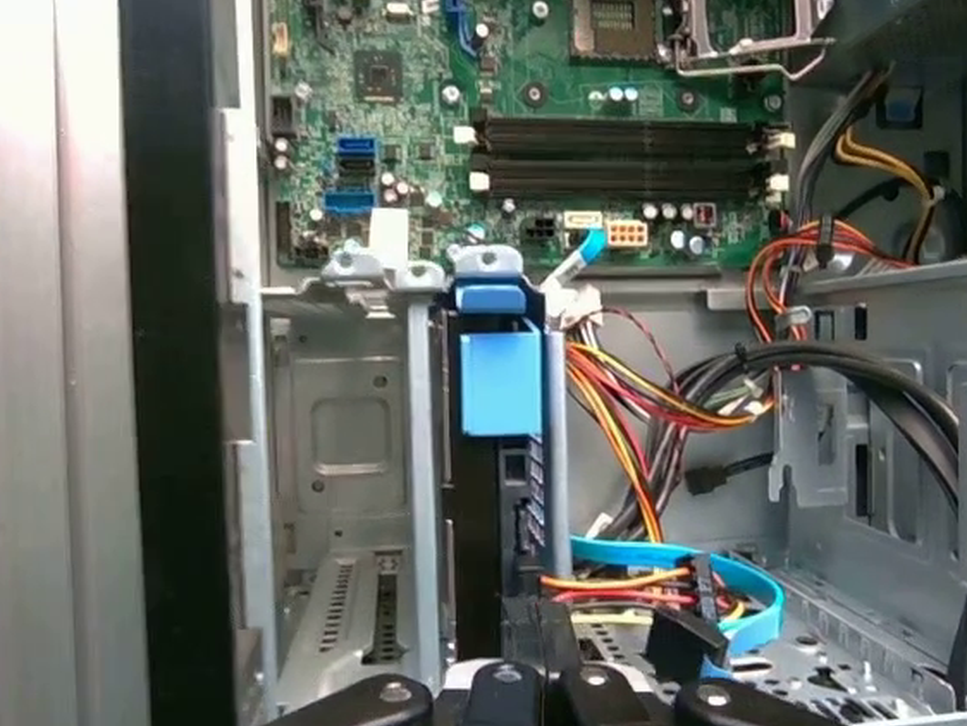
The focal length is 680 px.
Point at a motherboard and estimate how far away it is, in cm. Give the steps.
Position in the image: (474, 92)
Edge pixels: (271, 107), (783, 107)
Size in the image = 783 - 271 = 512 px
Real size: about 24.1 cm
Depth = focal length * real size / size in the image = 680 * 24.1 / 512 = 32.0 cm
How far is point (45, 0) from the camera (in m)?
0.303
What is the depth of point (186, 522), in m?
0.150
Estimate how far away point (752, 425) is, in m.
0.345
